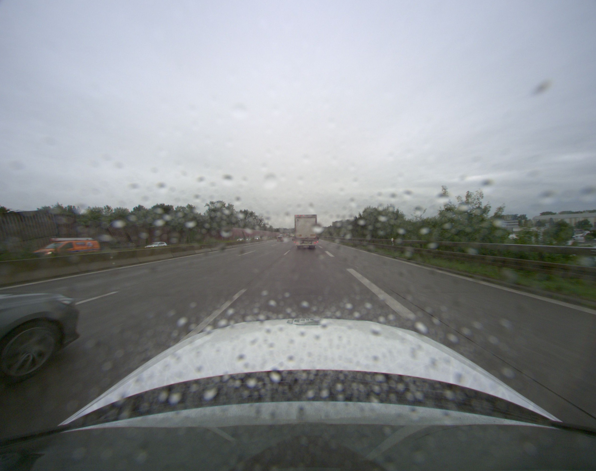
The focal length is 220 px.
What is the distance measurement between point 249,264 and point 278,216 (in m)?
12.8

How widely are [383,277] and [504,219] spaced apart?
57.5 feet

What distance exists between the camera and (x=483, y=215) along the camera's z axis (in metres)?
17.9

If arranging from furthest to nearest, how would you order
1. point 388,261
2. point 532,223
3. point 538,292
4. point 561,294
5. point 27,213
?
point 27,213
point 532,223
point 388,261
point 538,292
point 561,294

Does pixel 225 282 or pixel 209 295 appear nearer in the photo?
pixel 209 295

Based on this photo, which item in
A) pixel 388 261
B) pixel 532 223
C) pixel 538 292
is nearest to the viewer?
pixel 538 292

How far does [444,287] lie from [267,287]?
5087mm

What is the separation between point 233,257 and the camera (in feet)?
55.3

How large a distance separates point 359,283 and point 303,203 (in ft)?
60.8

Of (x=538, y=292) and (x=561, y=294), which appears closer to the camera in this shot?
(x=561, y=294)

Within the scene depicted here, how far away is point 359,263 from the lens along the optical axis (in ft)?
39.6

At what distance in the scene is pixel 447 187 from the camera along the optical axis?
64.2 feet

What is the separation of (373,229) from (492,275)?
31.0 meters

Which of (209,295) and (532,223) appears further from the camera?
(532,223)

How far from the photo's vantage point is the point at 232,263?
12.6 m

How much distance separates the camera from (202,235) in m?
67.5

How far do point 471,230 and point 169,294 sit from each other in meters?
19.9

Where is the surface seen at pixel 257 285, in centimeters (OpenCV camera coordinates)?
(-138, 156, 692)

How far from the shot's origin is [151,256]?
48.9ft

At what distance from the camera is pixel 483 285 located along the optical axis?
6641mm

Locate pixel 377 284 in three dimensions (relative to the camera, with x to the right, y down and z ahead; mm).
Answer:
(2307, 1497, 6790)

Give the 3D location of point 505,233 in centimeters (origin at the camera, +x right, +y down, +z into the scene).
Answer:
(1590, -4, 1743)

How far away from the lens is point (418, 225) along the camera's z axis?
30102mm
